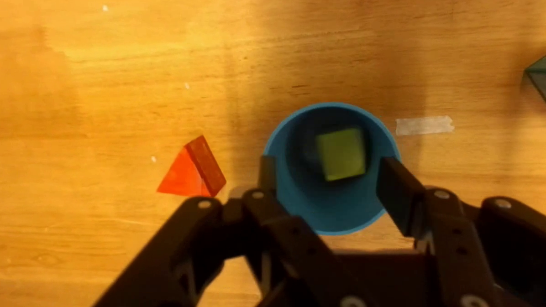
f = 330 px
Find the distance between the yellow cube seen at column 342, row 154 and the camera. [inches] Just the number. 9.8
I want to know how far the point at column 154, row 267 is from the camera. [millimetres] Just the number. 87
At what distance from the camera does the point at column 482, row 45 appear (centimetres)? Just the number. 23.6
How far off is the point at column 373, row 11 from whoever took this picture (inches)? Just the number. 9.6
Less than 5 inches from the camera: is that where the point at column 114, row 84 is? no
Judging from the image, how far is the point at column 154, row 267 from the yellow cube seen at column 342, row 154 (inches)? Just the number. 7.3
